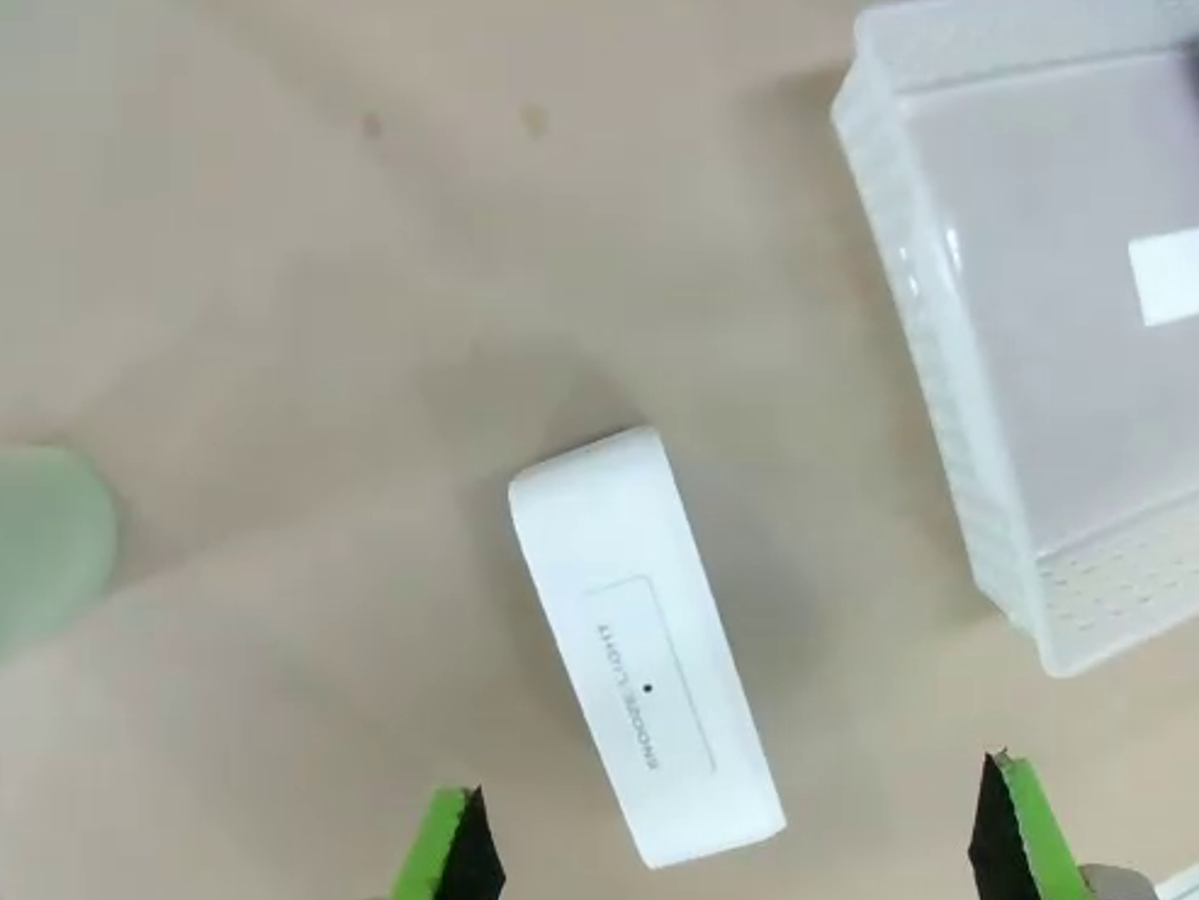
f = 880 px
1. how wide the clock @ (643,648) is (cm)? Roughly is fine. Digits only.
5
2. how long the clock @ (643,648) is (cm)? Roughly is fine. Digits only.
13
